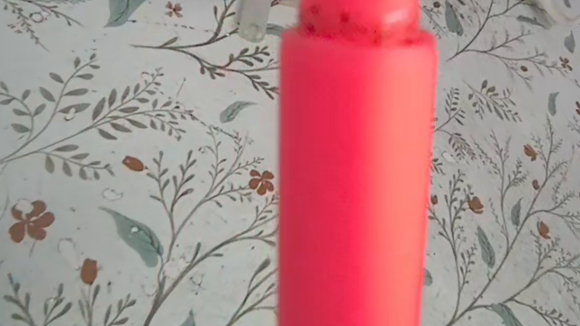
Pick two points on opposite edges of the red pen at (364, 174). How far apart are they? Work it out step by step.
True size ≈ 1.4 cm
Edges: (281, 173), (429, 176)
Apparent size = sqrt((429 - 281)^2 + (176 - 173)^2) = 148 px
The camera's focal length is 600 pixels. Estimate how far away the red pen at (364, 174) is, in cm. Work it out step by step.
Distance = focal length * true size / apparent size = 600 * 1.4 / 148 = 5.7 cm
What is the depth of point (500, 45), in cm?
48.8
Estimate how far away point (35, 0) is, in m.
0.291
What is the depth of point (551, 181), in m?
0.430
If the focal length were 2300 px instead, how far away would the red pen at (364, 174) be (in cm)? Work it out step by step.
Distance = focal length * true size / apparent size = 2300 * 1.4 / 148 = 21.8 cm
